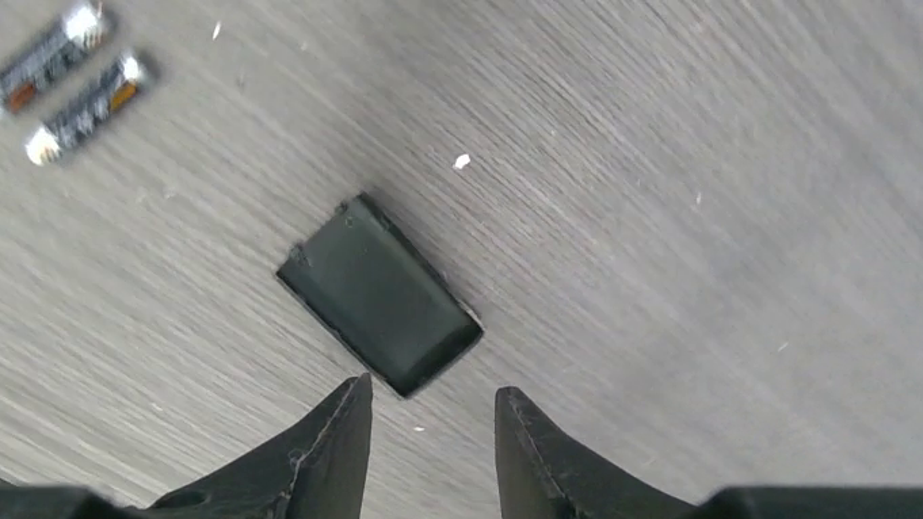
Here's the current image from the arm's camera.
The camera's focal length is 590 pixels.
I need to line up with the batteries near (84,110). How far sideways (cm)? left by 10.2 centimetres
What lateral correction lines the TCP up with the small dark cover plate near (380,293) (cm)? left by 1.8 centimetres
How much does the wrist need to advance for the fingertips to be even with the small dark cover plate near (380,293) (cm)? 5.2 centimetres
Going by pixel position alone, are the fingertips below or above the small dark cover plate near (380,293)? below
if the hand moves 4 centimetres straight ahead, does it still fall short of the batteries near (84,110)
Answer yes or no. yes
